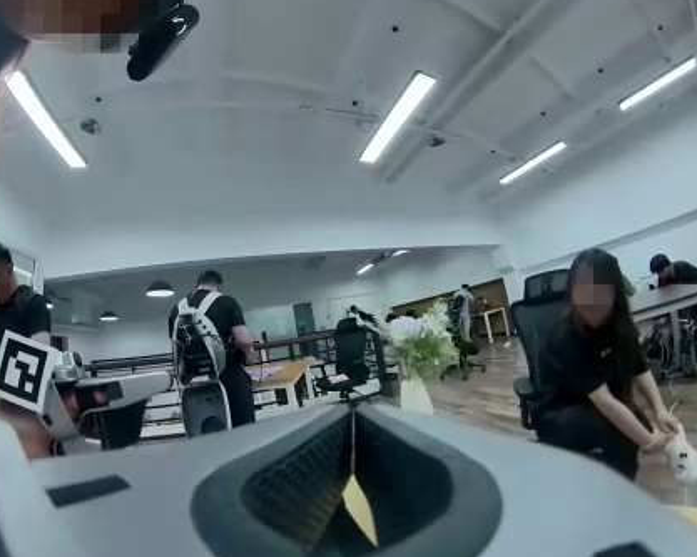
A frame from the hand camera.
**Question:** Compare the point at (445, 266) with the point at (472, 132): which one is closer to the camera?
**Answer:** The point at (472, 132).

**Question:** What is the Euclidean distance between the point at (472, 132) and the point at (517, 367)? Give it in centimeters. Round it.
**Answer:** Approx. 334 cm.

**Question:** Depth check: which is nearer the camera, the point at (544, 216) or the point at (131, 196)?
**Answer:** The point at (131, 196).

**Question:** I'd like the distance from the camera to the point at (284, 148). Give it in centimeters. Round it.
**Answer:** Approx. 327 cm.

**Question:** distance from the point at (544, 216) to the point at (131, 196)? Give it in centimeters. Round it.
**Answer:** Approx. 659 cm.

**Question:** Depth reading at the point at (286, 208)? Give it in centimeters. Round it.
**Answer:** Approx. 341 cm.

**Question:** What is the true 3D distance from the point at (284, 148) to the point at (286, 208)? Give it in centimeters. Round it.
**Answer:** Approx. 86 cm.

